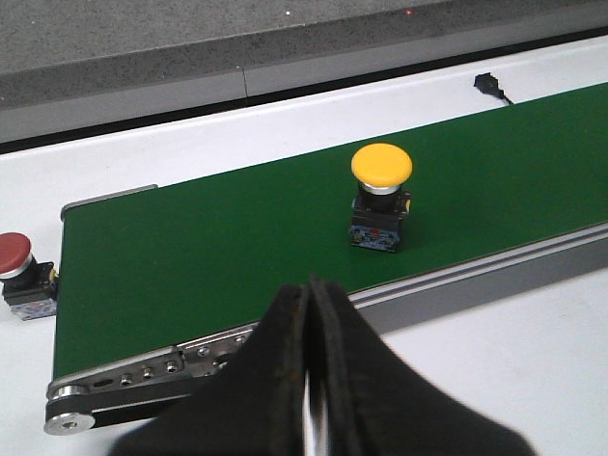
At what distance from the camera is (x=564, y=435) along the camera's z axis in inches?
13.14

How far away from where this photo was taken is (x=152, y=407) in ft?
1.015

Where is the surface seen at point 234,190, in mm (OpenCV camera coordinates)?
(-59, -32, 400)

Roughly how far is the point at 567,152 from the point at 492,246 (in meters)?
0.139

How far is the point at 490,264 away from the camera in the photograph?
350 mm

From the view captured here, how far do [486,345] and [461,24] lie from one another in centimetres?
40.2

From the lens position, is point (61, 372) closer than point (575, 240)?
Yes

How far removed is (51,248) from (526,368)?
42.5cm

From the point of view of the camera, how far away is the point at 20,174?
52.4cm

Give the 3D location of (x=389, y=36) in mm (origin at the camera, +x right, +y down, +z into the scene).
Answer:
(103, -231, 566)

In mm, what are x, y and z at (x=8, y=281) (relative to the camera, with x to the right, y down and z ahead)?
(-223, 40, 366)

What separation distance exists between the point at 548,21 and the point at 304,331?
26.36 inches

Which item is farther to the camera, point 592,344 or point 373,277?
point 592,344

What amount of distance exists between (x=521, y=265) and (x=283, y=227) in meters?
0.184

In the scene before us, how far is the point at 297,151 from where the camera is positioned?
53.1 centimetres

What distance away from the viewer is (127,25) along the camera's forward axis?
1.752ft

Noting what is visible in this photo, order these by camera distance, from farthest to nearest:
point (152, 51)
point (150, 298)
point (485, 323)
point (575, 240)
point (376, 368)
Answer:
point (152, 51)
point (485, 323)
point (575, 240)
point (150, 298)
point (376, 368)

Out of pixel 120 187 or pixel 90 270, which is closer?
pixel 90 270

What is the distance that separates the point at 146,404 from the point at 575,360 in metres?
0.310

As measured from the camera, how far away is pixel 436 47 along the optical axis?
599mm

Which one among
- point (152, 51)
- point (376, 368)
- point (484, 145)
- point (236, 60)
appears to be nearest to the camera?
point (376, 368)

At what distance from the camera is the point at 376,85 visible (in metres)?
0.605

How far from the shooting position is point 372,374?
0.073 metres
